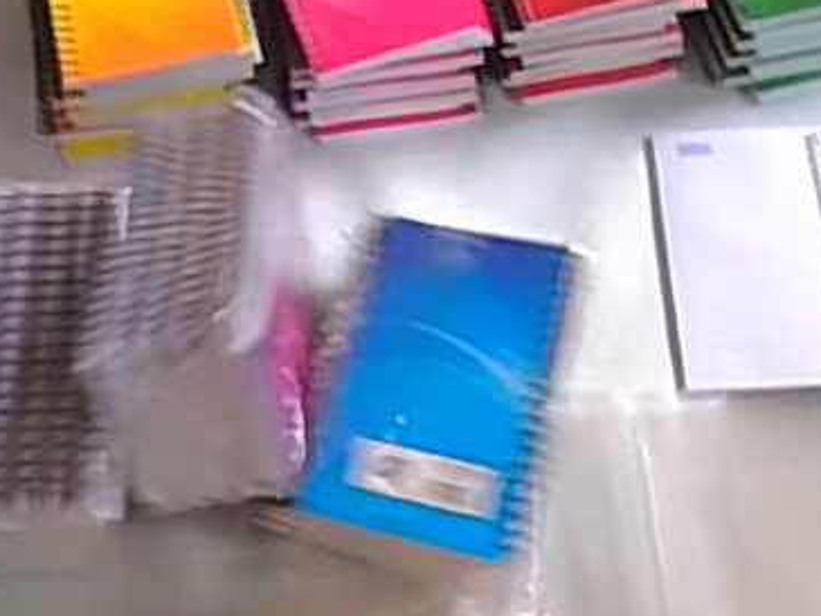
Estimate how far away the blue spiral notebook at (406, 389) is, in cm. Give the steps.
Opposite edges: (456, 226), (388, 561)
Real size ≈ 13.4 cm
Apparent size = √((456 - 388)² + (561 - 226)²) = 342 px
Focal length ≈ 1290 px
Depth = focal length · real size / apparent size = 1290 · 13.4 / 342 = 50.5 cm
